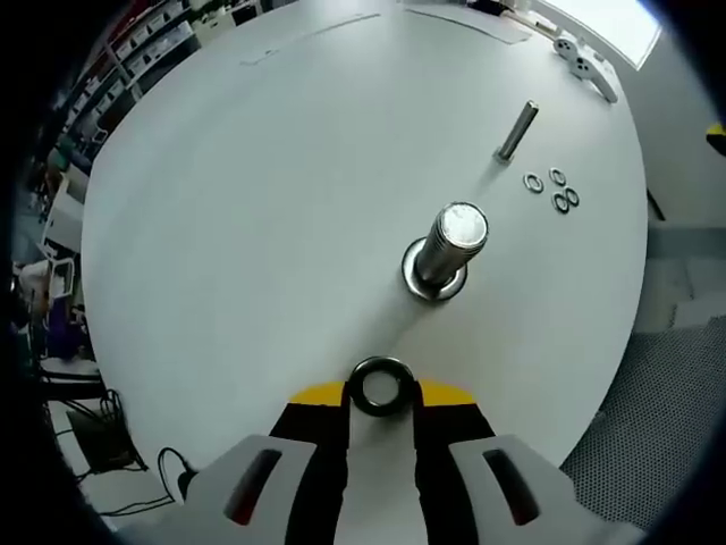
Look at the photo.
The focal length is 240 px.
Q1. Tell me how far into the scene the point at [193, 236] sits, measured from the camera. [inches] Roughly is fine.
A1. 6 in.

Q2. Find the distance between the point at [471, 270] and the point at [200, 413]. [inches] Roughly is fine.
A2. 8 in.

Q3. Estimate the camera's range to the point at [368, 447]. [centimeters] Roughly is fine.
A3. 12 cm.

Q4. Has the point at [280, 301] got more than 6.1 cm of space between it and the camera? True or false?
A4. True.

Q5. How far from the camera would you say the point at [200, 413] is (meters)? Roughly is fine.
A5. 0.12 m.

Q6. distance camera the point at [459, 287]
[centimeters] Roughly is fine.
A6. 13 cm.

